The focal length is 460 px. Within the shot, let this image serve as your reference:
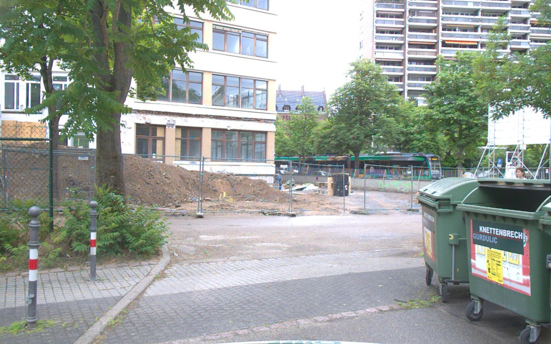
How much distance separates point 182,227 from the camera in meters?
13.2

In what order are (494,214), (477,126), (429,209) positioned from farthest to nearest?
(477,126), (429,209), (494,214)

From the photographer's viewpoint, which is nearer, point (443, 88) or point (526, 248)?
point (526, 248)

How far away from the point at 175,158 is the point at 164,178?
1340cm

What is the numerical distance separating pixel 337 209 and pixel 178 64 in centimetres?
1392

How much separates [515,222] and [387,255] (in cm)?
493

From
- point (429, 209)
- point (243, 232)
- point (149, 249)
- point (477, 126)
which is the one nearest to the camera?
point (429, 209)

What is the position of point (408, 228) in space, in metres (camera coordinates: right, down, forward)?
(3.77, 1.66, 13.59)

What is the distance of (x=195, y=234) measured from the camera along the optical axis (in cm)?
1161

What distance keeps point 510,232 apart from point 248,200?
19759 millimetres

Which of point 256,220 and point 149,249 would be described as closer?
point 149,249

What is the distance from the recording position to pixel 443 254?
226 inches

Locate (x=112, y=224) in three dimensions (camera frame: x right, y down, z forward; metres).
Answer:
(-2.75, 0.85, 7.58)

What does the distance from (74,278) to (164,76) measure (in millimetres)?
3049

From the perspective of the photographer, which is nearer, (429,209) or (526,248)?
(526,248)

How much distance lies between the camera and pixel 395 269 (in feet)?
25.0

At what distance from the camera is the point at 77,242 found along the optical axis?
7.17 meters

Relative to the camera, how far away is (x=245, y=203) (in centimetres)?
2214

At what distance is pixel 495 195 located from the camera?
17.0 feet

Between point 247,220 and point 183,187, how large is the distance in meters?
9.25

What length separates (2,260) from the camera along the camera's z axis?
689 centimetres

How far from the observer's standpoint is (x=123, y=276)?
656 cm

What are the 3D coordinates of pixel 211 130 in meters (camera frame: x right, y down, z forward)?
(-5.43, -2.93, 36.85)
